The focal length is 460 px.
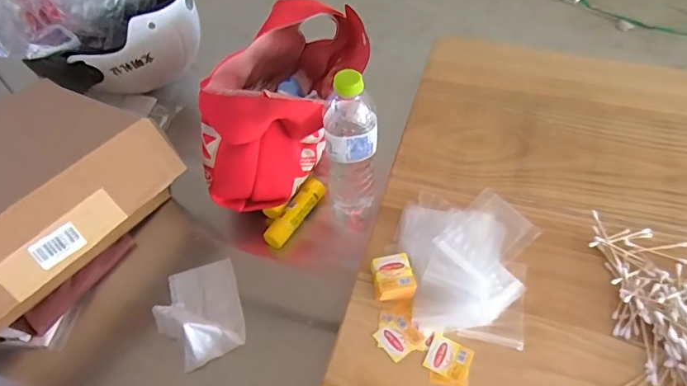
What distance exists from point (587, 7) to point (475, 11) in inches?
16.72

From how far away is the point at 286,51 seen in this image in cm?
69.8

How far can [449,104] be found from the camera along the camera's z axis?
72.3cm

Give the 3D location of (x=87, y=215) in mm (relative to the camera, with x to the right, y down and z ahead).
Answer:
(-292, 26, 520)

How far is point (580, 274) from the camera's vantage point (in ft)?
1.76

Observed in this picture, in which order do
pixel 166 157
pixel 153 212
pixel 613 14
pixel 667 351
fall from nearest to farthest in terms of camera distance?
1. pixel 667 351
2. pixel 166 157
3. pixel 153 212
4. pixel 613 14

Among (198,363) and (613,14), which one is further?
(613,14)

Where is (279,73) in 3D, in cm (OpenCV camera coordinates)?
(-10.0, -18.6, 72.1)

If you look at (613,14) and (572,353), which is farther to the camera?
(613,14)

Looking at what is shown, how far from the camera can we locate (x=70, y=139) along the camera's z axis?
40.03 inches

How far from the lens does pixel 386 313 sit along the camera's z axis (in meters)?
0.52

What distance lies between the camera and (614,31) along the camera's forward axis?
5.363ft

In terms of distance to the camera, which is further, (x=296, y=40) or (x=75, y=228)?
(x=296, y=40)

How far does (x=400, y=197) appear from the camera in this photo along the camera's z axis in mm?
609

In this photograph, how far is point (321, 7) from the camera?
665 mm

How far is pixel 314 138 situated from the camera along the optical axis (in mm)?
637

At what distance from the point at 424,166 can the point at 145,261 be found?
16.53 inches

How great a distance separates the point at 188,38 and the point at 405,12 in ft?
4.00

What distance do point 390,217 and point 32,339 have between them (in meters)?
0.47

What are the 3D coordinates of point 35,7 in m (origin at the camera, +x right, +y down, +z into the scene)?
(-0.483, -0.290, 0.713)

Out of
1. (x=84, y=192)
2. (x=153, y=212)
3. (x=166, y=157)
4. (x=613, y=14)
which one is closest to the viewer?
(x=84, y=192)

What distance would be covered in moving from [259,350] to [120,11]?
59.9 centimetres

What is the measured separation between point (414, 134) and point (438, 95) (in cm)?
9.7
